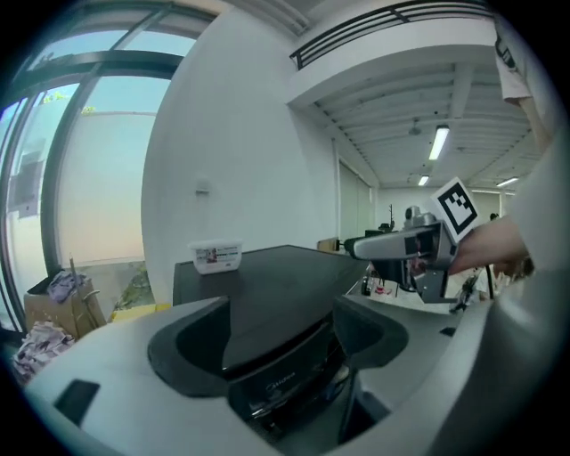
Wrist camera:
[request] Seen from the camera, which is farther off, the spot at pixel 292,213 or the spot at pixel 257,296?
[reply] The spot at pixel 292,213.
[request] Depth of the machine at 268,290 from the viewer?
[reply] About 29.6 centimetres.
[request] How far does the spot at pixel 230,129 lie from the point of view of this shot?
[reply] About 87.1 centimetres.
